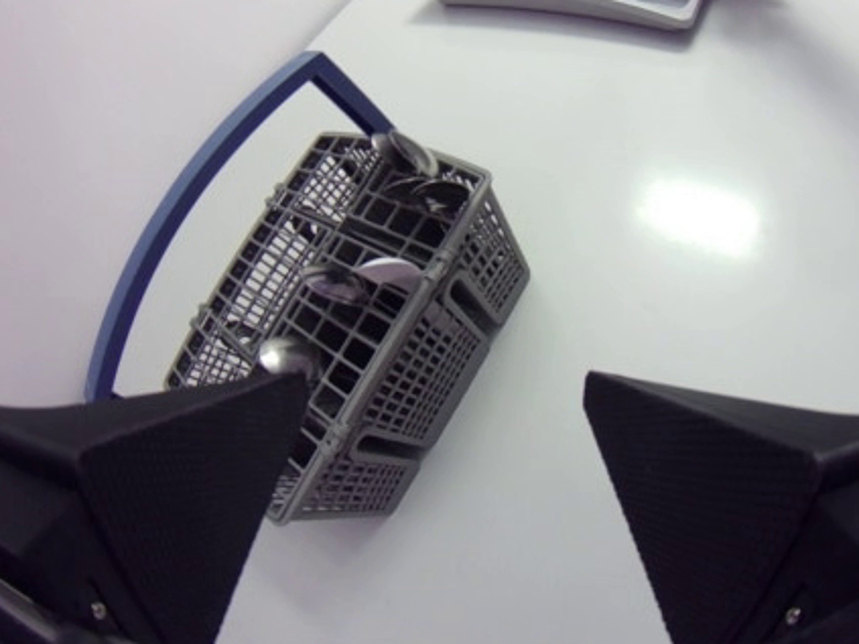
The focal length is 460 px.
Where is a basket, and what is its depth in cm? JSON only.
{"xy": [399, 346], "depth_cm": 22.6}
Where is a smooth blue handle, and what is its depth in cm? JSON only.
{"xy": [309, 70], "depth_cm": 20.0}
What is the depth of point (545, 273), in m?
0.33
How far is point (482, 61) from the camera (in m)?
0.47
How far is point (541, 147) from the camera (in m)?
0.39
